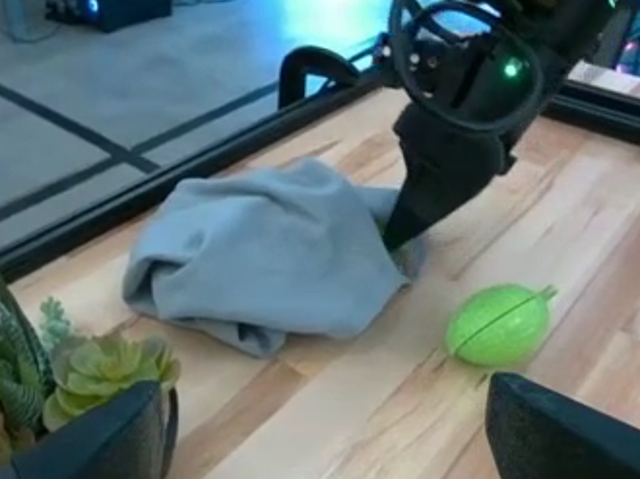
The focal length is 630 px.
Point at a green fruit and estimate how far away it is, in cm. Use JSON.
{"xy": [501, 320], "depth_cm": 38.8}
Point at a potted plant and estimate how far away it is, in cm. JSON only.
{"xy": [10, 377], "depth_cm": 27.8}
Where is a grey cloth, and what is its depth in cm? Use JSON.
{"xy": [260, 260], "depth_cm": 41.3}
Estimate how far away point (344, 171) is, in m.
0.602
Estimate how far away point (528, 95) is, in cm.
37.1
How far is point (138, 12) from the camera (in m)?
3.462
